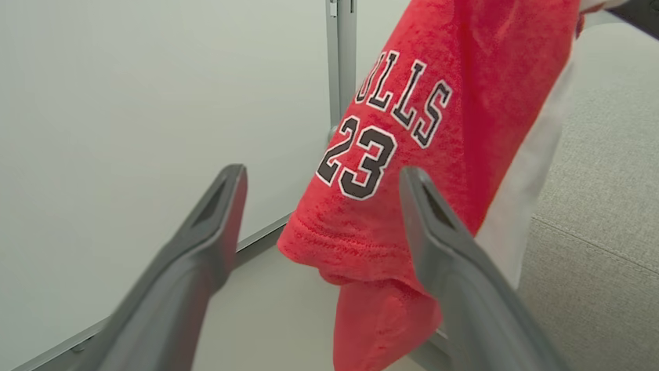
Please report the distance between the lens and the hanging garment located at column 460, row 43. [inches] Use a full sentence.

Along the camera's viewing axis, the hanging garment located at column 460, row 43 is 6 in out.

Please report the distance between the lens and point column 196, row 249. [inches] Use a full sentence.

Along the camera's viewing axis, point column 196, row 249 is 3 in out.

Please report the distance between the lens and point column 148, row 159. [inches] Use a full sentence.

Along the camera's viewing axis, point column 148, row 159 is 22 in out.

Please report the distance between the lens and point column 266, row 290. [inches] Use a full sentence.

Along the camera's viewing axis, point column 266, row 290 is 30 in out.

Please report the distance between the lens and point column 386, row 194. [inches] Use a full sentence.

Along the camera's viewing axis, point column 386, row 194 is 6 in out.

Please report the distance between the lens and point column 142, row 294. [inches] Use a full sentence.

Along the camera's viewing axis, point column 142, row 294 is 3 in out.

